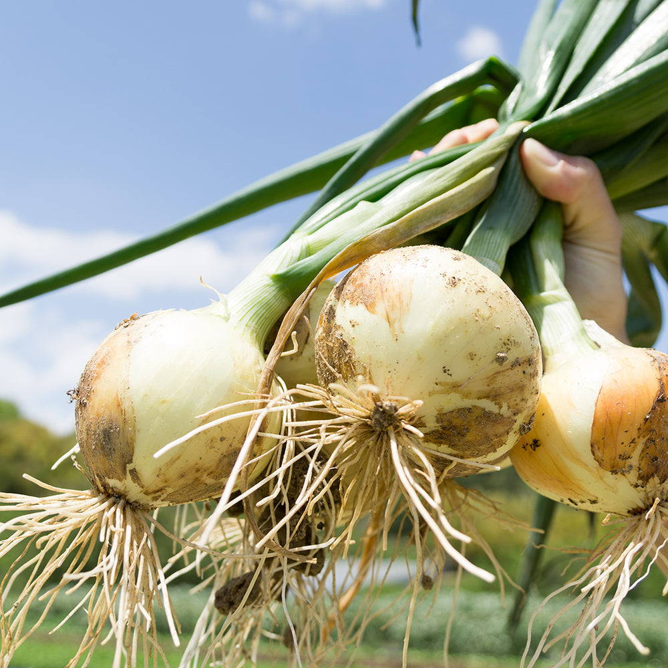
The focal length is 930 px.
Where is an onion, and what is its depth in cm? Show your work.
Pixel: (422, 379)
Edges: (417, 524), (441, 248)
Size in the image = sqrt((441 - 417)^2 + (524 - 248)^2) = 277 px
True size ≈ 11.0 cm
Distance from the camera = focal length * true size / size in the image = 930 * 11.0 / 277 = 36.9 cm
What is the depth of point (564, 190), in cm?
46.8
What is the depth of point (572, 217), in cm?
48.9
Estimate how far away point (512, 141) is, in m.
0.464
